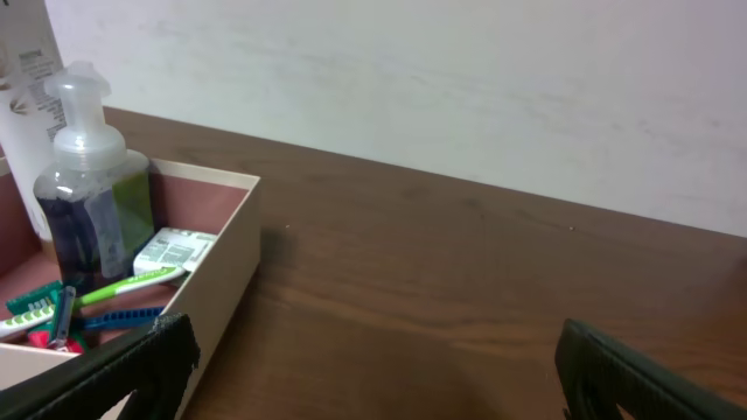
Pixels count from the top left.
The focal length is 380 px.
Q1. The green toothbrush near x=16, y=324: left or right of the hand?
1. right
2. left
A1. 2. left

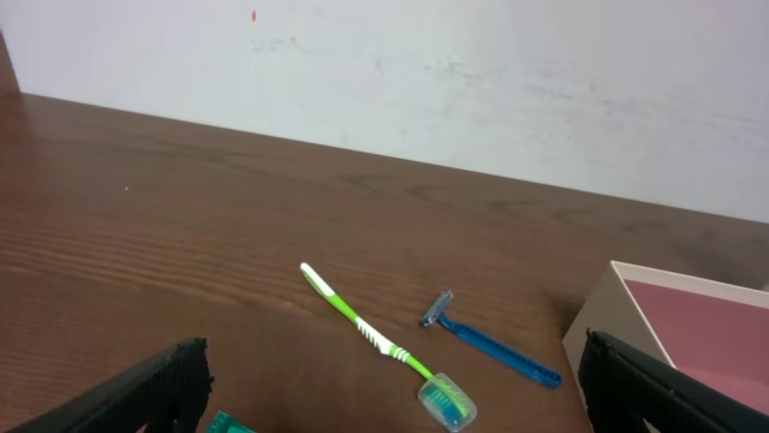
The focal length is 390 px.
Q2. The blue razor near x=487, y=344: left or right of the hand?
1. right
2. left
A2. 1. right

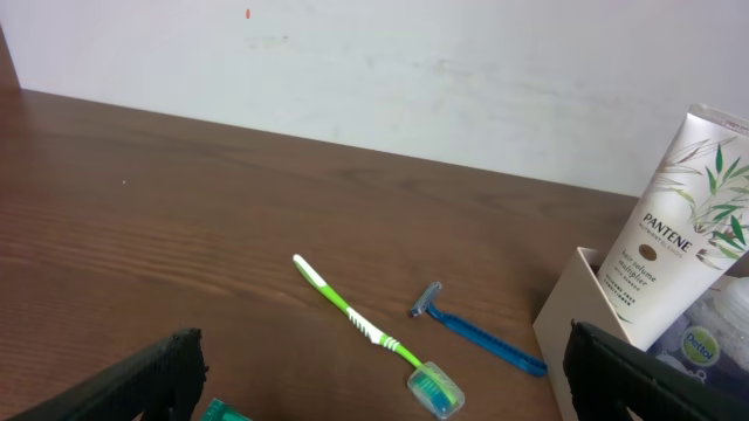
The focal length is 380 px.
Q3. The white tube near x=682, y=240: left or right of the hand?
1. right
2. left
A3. 1. right

